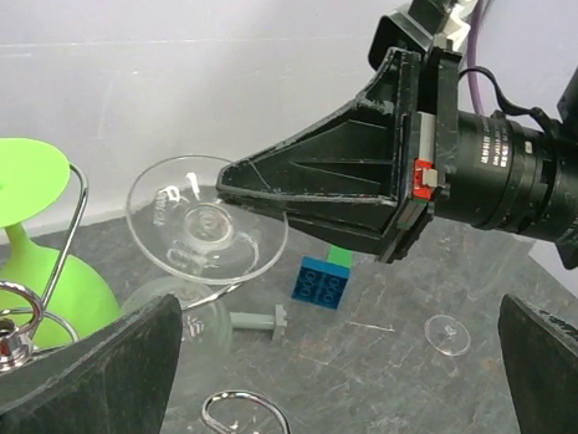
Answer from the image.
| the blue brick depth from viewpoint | 69.6 cm |
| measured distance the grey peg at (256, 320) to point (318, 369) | 9.6 cm |
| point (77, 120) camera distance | 69.8 cm |
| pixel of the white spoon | not in the image |
